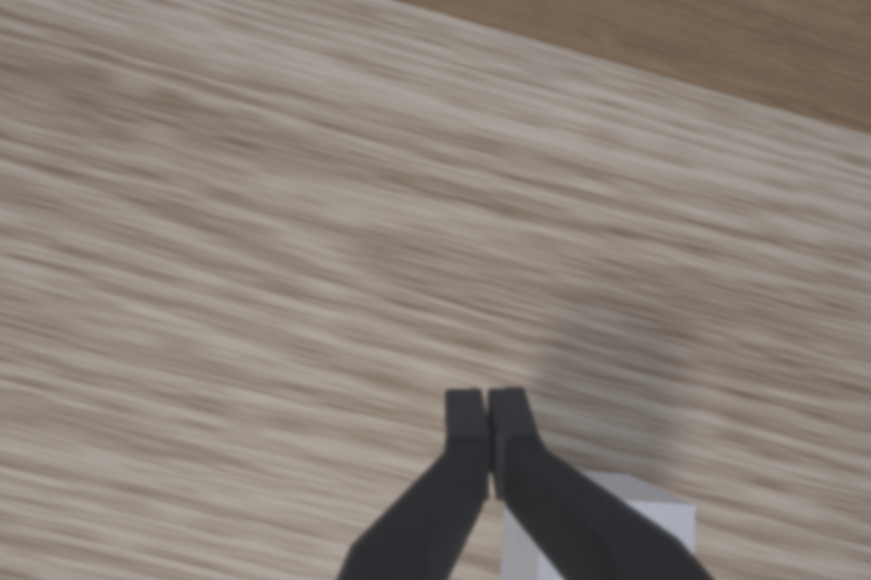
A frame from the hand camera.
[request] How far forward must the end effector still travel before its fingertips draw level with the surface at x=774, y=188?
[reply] About 138 mm
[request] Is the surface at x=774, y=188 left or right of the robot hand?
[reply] Right
